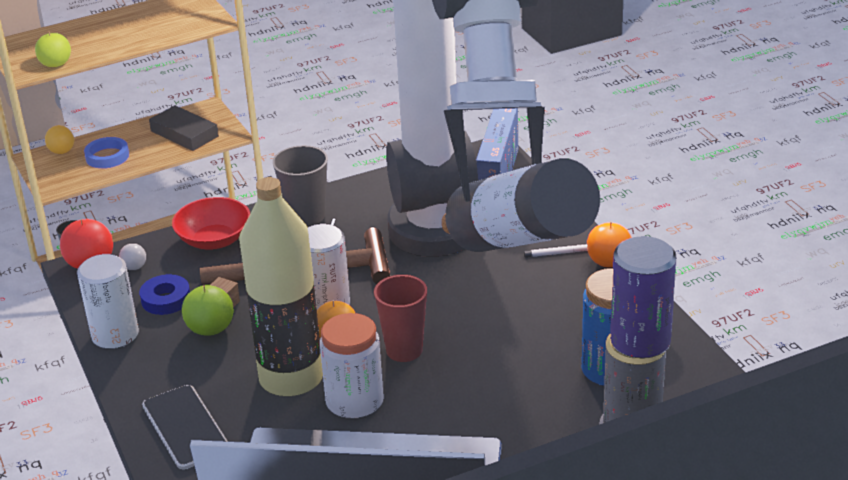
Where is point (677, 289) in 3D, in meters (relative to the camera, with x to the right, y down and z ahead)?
(0.587, 0.115, 3.441)

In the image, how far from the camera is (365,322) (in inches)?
75.38

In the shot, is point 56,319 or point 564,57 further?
point 564,57

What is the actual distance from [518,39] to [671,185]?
0.892 m

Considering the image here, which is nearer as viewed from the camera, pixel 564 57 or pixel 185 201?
pixel 185 201

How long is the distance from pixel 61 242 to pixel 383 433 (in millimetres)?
628

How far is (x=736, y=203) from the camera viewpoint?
371.7 cm

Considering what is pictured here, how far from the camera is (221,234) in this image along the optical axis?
2.300m

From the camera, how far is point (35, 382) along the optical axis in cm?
326.5

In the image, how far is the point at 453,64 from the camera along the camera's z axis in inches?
83.06

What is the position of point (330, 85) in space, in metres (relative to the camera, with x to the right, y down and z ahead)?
(-0.270, -0.446, 4.292)

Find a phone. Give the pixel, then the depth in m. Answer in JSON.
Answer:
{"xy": [181, 422], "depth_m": 1.944}

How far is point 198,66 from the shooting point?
14.497ft

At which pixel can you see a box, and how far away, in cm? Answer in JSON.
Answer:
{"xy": [499, 144], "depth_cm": 232.2}

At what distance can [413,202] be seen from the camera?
7.177 feet

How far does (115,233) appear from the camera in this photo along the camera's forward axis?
3709 mm

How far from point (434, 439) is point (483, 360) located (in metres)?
0.180

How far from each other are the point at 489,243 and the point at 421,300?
22.8 centimetres

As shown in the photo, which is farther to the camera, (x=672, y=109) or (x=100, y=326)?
(x=672, y=109)
